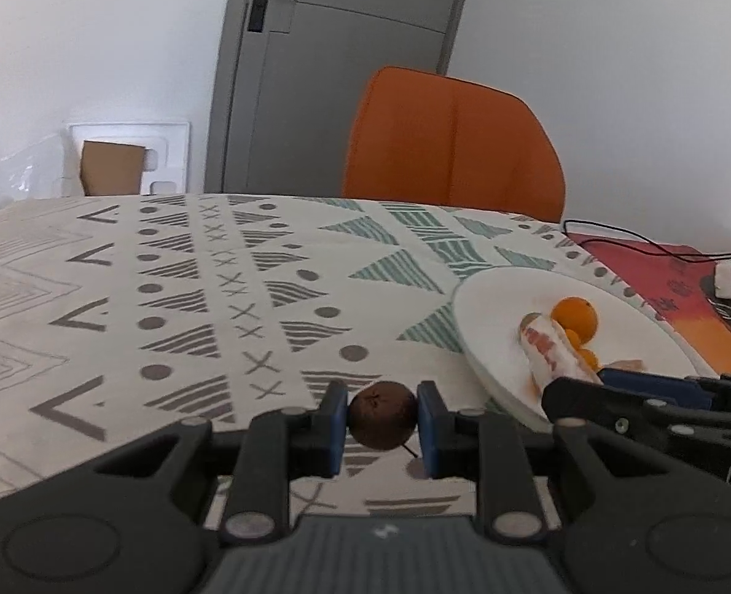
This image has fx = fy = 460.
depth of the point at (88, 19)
44.2 in
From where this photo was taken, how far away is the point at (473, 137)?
33.0 in
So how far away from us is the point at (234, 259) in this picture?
14.3 in
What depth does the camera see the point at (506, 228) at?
22.2 in
